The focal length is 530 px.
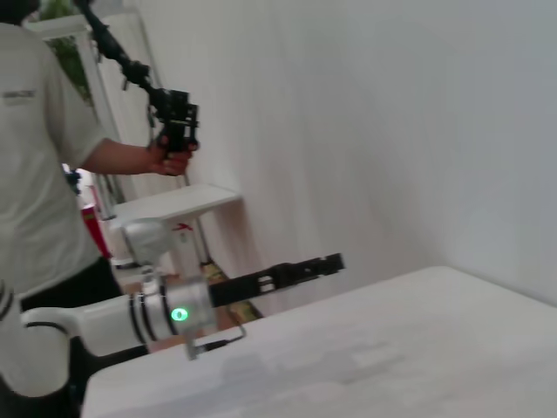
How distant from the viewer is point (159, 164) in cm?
116.1

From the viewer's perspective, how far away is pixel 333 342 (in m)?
0.690

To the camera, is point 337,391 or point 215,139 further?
point 215,139

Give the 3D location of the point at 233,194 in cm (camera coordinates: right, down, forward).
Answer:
(-18.3, -6.0, 212.8)

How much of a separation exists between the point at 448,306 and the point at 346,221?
1.557 ft

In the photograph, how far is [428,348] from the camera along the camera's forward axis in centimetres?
63.0

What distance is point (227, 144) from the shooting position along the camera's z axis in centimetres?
198.9

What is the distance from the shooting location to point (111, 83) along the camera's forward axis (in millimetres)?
2937

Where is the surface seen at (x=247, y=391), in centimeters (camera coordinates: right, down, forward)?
(-3.5, 21.2, 61.7)

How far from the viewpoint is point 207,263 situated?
3.284 meters

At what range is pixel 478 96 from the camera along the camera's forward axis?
26.99 inches

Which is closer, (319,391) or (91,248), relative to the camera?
(319,391)

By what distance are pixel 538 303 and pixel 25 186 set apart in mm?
913

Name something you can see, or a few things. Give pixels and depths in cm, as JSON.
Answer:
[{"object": "green light", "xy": [178, 314], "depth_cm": 50.2}, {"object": "person", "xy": [43, 175], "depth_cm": 106.8}]

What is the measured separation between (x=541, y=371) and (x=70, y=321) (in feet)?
1.564

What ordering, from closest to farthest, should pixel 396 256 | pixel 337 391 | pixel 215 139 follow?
pixel 337 391
pixel 396 256
pixel 215 139

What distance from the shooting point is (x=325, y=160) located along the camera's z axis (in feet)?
3.906

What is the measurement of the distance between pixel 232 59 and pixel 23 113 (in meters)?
0.754
